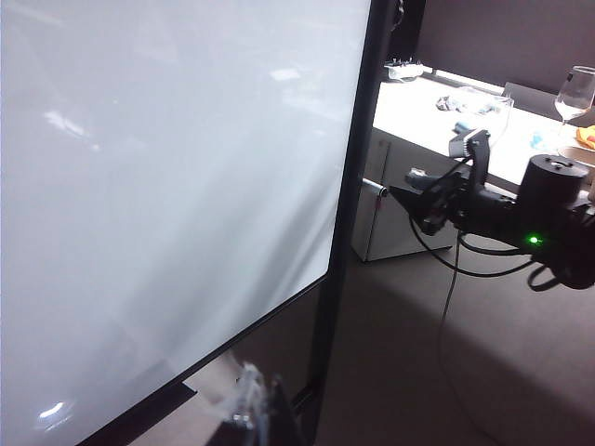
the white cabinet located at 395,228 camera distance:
1.857 m.
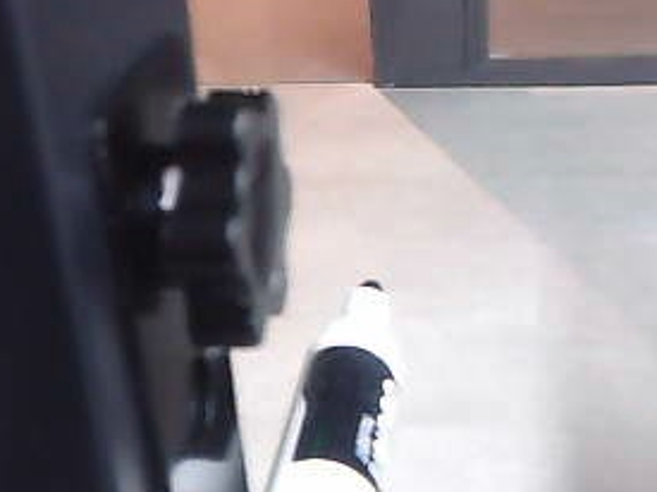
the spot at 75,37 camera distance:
0.080 m.
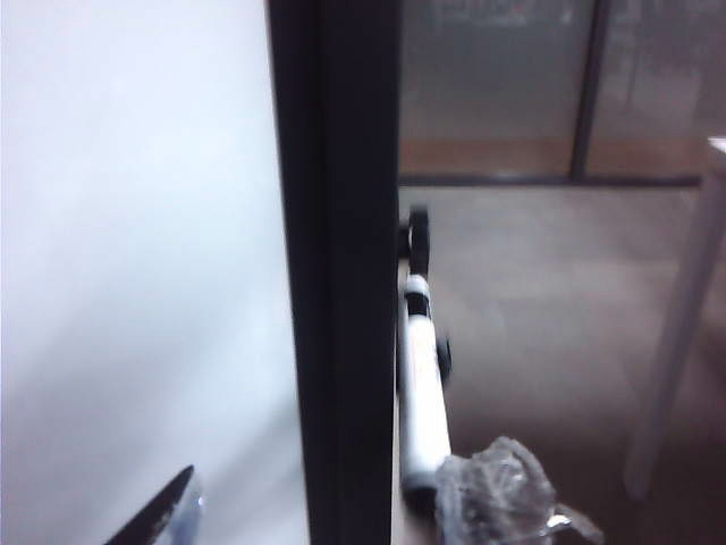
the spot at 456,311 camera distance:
1.763 m.
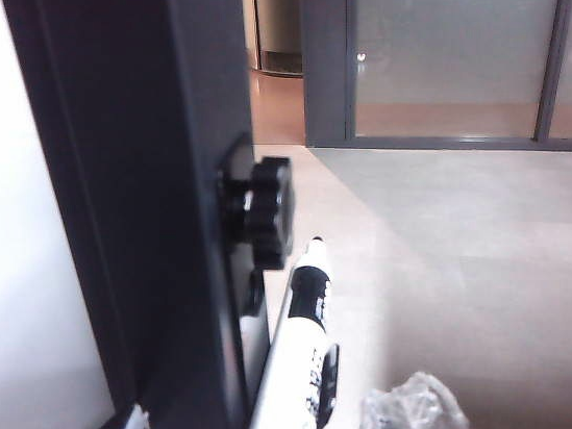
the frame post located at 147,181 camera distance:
0.078 m.
